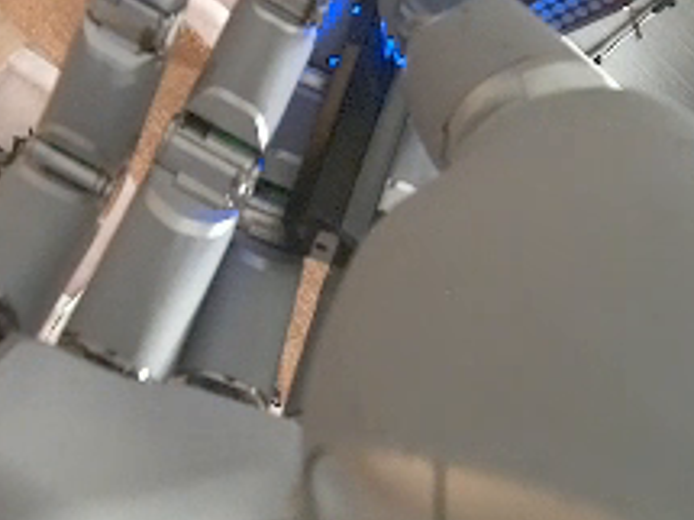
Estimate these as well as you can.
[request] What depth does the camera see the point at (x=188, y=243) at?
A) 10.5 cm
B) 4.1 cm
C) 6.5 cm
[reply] A) 10.5 cm
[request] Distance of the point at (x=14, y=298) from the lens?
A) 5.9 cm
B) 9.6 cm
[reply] B) 9.6 cm
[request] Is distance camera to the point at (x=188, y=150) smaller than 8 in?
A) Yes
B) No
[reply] A) Yes
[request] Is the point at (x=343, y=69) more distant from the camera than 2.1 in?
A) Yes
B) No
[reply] A) Yes
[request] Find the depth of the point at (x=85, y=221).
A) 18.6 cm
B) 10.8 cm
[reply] B) 10.8 cm
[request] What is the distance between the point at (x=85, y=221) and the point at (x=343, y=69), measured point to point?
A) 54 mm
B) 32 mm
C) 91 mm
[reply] A) 54 mm
